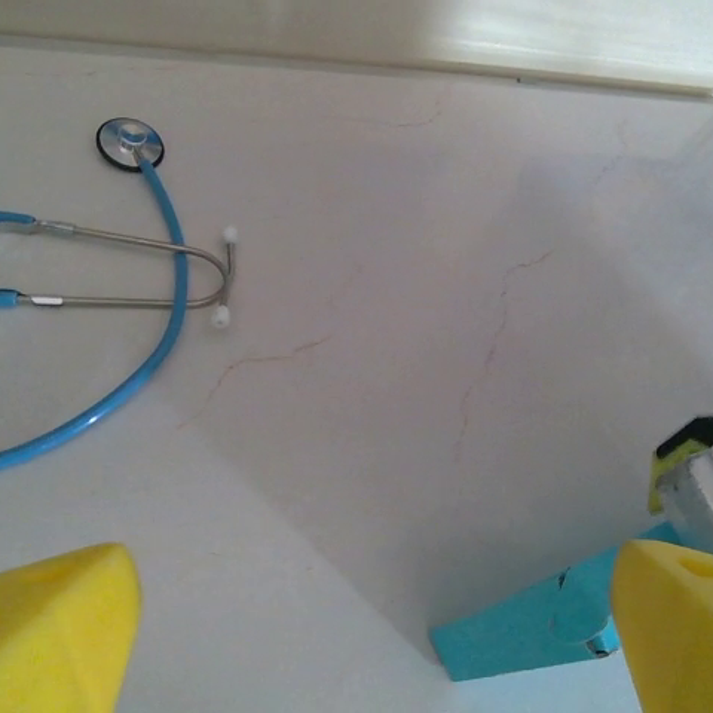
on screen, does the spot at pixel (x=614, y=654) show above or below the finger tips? below
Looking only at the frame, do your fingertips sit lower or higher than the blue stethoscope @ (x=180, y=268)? lower
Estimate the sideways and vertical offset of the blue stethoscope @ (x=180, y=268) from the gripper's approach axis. left 0.12 metres / down 0.04 metres
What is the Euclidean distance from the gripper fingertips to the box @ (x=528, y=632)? ~0.18 metres
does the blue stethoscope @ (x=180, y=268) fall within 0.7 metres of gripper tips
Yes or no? yes
